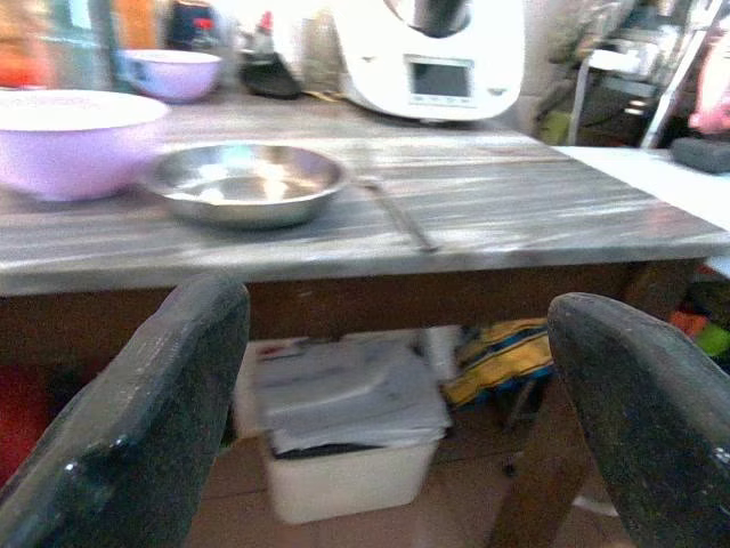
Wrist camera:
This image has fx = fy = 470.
**From where this photo was taken, how far away is point (x=189, y=190)? (Unit: cm) Digits only.**
35.3

**How far is the thin utensil at (x=397, y=214) away from the steel bowl at (x=246, y=180)? (Unit: cm) Digits only.**
12.9

**Am I right that the thin utensil at (x=397, y=214) is closer to the camera than point (x=46, y=63), or not?**
Yes.

**From where this photo was taken, how far away is the steel bowl at (x=246, y=180)? (Unit: cm) Digits only.**
38.8

**hey which is further back, point (x=493, y=364) or point (x=267, y=39)**
point (x=493, y=364)

**Checking: how far is point (x=333, y=168) from my camera right now? (Unit: cm) Digits only.**
40.1

**i need the depth for point (x=270, y=43)
(Unit: cm) Digits only.**
77.8

